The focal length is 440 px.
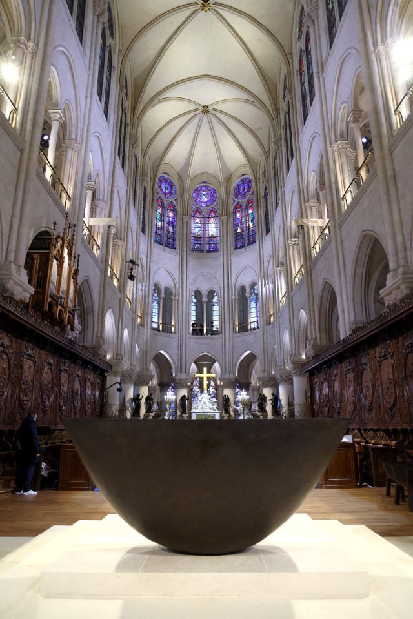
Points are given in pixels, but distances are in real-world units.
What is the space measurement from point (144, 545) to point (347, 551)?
1062 millimetres

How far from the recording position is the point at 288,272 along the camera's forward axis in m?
21.8

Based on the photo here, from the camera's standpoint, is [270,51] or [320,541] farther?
[270,51]

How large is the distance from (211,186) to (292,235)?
14049 mm

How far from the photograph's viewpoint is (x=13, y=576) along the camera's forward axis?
2.18 metres

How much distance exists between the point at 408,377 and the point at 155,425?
8.10 metres

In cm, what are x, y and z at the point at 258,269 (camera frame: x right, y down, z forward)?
(348, -268, 2973)

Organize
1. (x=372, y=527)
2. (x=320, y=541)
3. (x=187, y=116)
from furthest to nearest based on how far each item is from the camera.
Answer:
1. (x=187, y=116)
2. (x=372, y=527)
3. (x=320, y=541)

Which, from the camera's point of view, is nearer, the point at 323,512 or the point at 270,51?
the point at 323,512

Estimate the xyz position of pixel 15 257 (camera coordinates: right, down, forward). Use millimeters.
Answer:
(-3882, -1051, 9039)

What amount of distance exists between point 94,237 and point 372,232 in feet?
34.4

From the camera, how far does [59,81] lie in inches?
493

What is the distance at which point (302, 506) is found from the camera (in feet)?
18.6

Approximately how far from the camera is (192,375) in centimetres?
3416

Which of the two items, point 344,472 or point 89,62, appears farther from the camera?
point 89,62

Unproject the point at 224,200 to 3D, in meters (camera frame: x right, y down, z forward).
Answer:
(1.37, -8.14, 33.12)

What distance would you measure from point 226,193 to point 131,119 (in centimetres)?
1070

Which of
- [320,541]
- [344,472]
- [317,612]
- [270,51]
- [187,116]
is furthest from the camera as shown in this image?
[187,116]

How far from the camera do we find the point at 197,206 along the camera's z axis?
33.7m

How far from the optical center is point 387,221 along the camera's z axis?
9977 millimetres

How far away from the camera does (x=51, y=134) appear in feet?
41.2

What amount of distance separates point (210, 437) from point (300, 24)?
22.6m

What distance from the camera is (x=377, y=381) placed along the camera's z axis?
10.3 m
